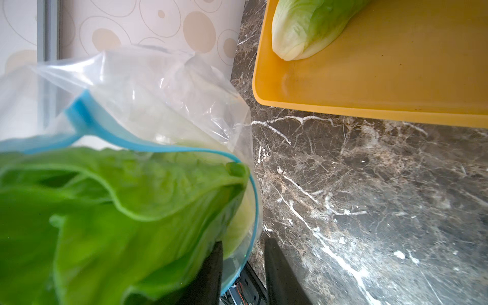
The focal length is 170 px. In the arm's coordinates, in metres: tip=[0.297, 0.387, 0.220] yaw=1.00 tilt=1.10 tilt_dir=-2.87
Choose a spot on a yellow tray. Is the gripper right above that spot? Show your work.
Yellow tray: at (404, 66)
Where the gripper would land: (382, 214)
Gap right in the image ≈ 0.041 m
Gap up in the image ≈ 0.160 m
Image right, in the arm's axes = (cos(yaw), sin(yaw)) = (cos(1.00), sin(1.00)) = (0.540, 0.841)
Image up, in the arm's axes = (-sin(yaw), cos(yaw)) = (-0.841, 0.540)
Move = gap right · image right + gap up · image up = 0.041 · (0.540, 0.841) + 0.160 · (-0.841, 0.540) = (-0.112, 0.121) m
Target = tip + move = (0.297, 0.387) + (-0.112, 0.121) = (0.185, 0.508) m
Length of the move = √((-0.112)² + 0.121²) = 0.165 m
Lined up (within 0.02 m)? 0.165 ≥ 0.02, so no
